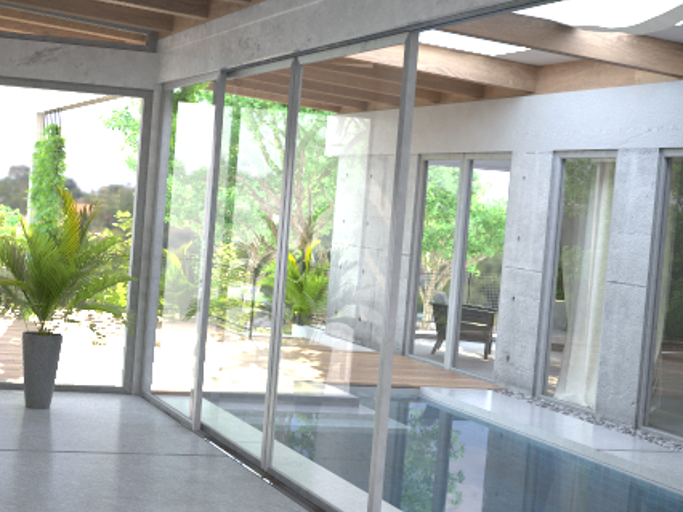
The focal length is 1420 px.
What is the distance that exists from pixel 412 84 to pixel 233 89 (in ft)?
10.7

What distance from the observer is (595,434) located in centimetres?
1245

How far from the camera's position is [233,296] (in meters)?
10.3

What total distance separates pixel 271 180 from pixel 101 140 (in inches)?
122

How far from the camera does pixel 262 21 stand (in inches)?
379

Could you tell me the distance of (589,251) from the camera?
13947mm

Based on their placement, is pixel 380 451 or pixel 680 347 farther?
pixel 680 347

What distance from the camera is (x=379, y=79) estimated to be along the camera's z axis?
8.02 m

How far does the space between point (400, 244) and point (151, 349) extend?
498 cm

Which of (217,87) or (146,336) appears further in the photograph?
(146,336)

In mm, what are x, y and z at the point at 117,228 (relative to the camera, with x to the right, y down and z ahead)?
(-1957, -240, 12343)

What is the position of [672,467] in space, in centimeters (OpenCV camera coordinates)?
(246, 159, 1104)

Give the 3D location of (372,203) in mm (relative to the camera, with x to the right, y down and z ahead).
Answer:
(167, -294, 7989)

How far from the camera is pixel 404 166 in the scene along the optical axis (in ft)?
25.1

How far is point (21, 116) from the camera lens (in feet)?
39.3

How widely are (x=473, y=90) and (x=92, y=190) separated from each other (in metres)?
5.52

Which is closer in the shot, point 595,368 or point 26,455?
point 26,455

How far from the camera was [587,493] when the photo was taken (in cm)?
1008

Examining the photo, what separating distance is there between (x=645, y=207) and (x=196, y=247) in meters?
4.28

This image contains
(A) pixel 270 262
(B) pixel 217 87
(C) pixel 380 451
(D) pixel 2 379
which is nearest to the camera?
(C) pixel 380 451

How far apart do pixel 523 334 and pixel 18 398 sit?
561 cm

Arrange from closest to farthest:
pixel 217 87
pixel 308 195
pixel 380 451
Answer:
pixel 380 451
pixel 308 195
pixel 217 87

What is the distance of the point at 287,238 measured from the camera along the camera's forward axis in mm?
9282
